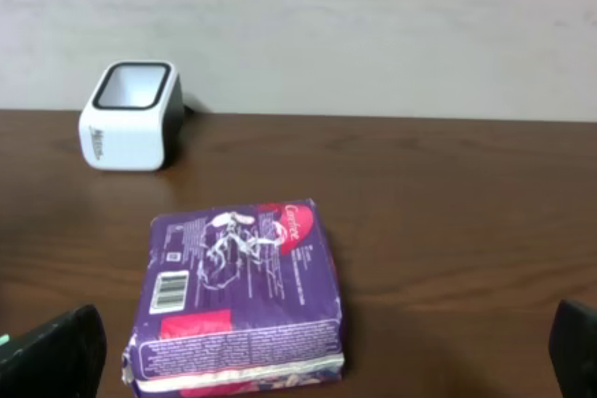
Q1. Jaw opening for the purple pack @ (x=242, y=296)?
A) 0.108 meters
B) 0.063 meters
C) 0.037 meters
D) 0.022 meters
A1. A

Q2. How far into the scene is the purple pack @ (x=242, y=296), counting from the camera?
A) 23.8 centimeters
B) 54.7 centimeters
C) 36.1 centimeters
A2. A

